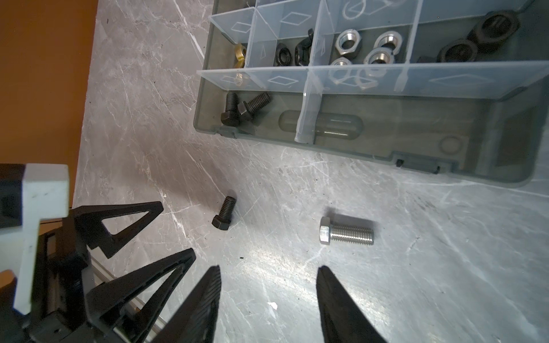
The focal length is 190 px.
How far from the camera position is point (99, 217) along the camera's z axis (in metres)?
0.21

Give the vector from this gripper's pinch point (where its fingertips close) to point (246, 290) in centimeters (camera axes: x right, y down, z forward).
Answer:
(-2.8, 10.6, 16.4)

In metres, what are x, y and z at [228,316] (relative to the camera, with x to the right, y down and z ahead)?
(-0.056, 0.198, 0.271)

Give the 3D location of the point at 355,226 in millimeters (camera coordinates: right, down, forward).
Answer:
(90, 59, 200)

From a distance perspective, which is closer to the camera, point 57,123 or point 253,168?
point 253,168

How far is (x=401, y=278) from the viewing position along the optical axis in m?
0.18

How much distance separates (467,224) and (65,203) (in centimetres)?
31.4

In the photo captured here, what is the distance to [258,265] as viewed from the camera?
9.94 inches

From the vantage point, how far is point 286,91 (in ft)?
0.77

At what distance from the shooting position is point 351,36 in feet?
0.66

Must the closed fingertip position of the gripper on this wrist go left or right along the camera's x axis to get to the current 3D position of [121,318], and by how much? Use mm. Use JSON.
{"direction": "left", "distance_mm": 109}

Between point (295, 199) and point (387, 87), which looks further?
point (295, 199)

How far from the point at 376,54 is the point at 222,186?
236 millimetres

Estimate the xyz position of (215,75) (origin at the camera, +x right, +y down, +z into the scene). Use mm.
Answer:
(-64, -103, 234)

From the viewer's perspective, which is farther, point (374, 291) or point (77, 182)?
point (77, 182)

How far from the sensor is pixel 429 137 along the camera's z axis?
17.5 cm

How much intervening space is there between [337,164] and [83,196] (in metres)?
0.65

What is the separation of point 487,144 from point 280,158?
18.4 cm

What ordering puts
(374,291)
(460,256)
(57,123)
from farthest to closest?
(57,123) → (374,291) → (460,256)

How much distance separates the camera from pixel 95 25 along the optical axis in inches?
20.69

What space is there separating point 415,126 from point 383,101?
0.120ft

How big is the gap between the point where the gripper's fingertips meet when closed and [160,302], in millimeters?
138

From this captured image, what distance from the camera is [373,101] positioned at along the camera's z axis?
0.20 metres

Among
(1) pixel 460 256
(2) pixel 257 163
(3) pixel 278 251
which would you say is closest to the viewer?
(1) pixel 460 256

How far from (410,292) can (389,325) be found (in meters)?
0.04

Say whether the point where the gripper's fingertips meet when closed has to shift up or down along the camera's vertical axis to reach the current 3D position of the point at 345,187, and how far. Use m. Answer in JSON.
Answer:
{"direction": "up", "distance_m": 0.029}

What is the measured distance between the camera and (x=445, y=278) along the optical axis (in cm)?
16.6
